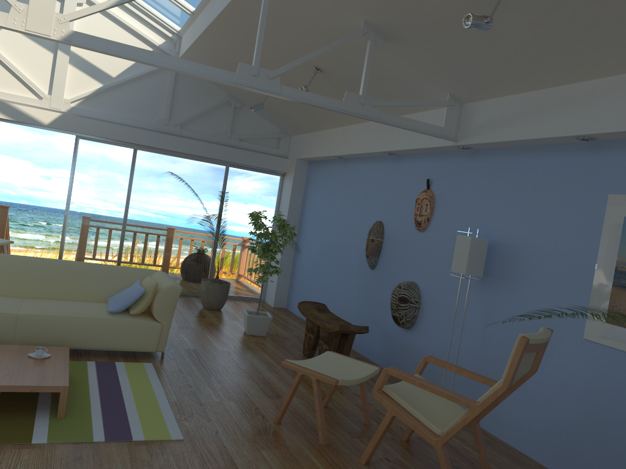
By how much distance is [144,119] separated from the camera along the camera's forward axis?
7.36 metres

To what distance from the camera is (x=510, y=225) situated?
13.8 feet

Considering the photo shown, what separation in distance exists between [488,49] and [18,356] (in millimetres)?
3745

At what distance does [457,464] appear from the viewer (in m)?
3.45

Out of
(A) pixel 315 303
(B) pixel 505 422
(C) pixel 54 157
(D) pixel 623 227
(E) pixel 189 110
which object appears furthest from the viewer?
(C) pixel 54 157

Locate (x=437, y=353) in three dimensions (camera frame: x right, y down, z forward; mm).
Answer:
(1098, 1055, 4784)

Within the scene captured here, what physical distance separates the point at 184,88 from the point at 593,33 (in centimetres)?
567

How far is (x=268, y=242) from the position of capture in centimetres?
610

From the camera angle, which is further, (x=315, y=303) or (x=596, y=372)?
(x=315, y=303)

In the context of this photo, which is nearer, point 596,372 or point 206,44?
point 596,372

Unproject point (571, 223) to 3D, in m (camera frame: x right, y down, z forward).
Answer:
(1.76, -0.08, 3.70)

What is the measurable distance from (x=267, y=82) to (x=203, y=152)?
12.9 feet

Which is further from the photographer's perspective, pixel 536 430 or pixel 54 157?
pixel 54 157

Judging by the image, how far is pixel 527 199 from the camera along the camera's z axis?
4.07 meters

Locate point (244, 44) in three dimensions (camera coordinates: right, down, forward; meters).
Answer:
(-0.73, -2.02, 5.78)

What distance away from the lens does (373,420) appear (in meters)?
3.99

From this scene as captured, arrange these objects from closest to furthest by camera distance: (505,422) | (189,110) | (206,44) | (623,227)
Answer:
(623,227), (505,422), (206,44), (189,110)

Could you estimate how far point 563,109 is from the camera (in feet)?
11.9

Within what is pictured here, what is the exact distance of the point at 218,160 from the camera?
7.76 metres

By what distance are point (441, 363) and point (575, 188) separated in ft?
4.95

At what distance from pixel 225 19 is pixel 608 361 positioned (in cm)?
449

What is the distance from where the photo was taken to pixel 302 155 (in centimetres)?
769

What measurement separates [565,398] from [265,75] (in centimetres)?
300
